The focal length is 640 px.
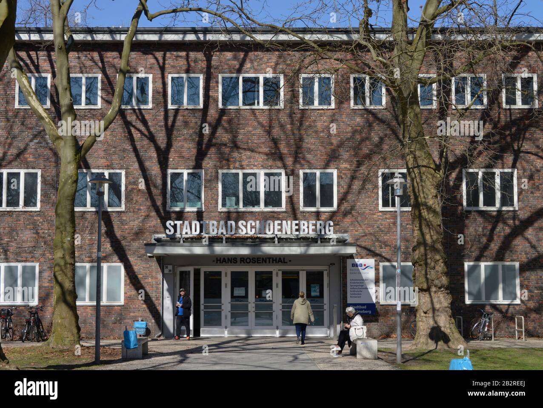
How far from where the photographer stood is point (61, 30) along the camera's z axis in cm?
1820

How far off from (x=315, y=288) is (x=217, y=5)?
10.2 metres

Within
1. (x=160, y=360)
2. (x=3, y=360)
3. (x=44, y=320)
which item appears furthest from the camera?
(x=44, y=320)

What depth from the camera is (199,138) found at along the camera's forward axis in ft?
75.1

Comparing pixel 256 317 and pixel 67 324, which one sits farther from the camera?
pixel 256 317

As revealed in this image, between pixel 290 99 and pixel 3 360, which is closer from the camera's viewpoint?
pixel 3 360

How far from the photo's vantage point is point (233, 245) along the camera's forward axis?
20.8 m

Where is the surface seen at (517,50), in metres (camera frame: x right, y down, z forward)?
(8.78, -5.48, 23.02)

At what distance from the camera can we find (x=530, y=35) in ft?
74.9

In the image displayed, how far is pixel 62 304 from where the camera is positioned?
17.4 meters

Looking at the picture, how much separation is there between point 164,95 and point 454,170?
34.9ft

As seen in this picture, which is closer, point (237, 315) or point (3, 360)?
point (3, 360)

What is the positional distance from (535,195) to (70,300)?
52.6 ft

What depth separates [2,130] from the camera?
75.3ft

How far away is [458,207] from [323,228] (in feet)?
16.1

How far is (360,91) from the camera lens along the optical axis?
73.4ft

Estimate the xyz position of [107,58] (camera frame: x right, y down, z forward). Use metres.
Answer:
(-5.90, -5.22, 23.14)

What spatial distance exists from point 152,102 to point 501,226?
13146mm

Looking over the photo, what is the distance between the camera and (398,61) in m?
17.5

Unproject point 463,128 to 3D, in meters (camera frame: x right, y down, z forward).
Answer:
(6.82, -2.69, 22.86)

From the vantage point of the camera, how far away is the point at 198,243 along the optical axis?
2127cm

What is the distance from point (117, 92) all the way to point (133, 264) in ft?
21.0

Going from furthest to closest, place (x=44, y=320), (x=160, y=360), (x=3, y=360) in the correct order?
(x=44, y=320)
(x=160, y=360)
(x=3, y=360)
